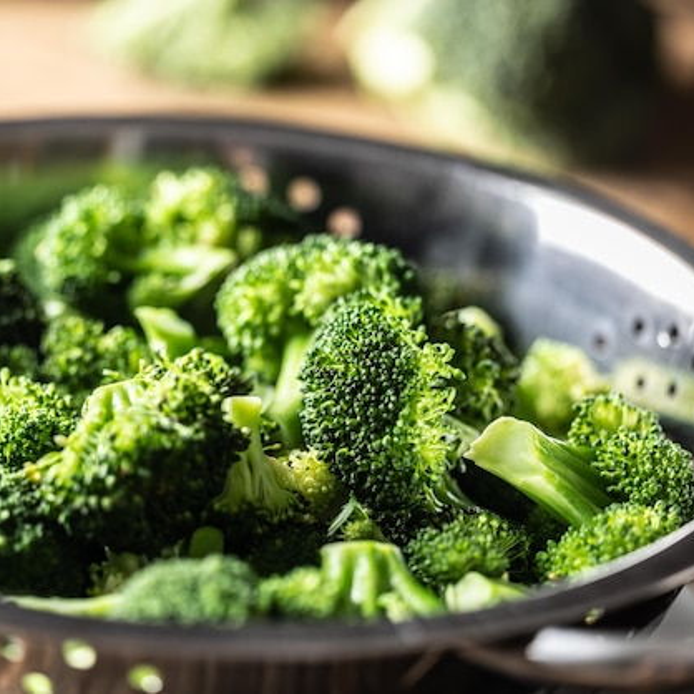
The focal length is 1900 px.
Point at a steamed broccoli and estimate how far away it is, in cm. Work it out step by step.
Location: (386, 412)
Opposite edges: (347, 299), (420, 522)
Apparent size = sqrt((420 - 347)^2 + (522 - 299)^2) = 235 px
True size: about 5.1 cm
Distance from the camera = focal length * true size / apparent size = 1900 * 5.1 / 235 = 41.2 cm
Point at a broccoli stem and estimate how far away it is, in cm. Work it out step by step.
Location: (542, 469)
Opposite edges: (482, 432), (606, 505)
Apparent size = sqrt((606 - 482)^2 + (505 - 432)^2) = 144 px
True size: about 3.2 cm
Distance from the camera = focal length * true size / apparent size = 1900 * 3.2 / 144 = 42.2 cm
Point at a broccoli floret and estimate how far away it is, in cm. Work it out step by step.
Location: (171, 595)
Opposite edges: (12, 601), (258, 581)
Apparent size = sqrt((258 - 12)^2 + (601 - 581)^2) = 247 px
True size: about 4.5 cm
Distance from the camera = focal length * true size / apparent size = 1900 * 4.5 / 247 = 34.6 cm
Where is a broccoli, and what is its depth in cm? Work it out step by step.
Location: (143, 243)
Opposite edges: (24, 269), (276, 216)
Apparent size = sqrt((276 - 24)^2 + (269 - 216)^2) = 258 px
True size: about 6.8 cm
Distance from the camera = focal length * true size / apparent size = 1900 * 6.8 / 258 = 50.1 cm
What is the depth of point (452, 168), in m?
0.51
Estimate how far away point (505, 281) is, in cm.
50.6
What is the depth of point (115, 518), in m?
0.38
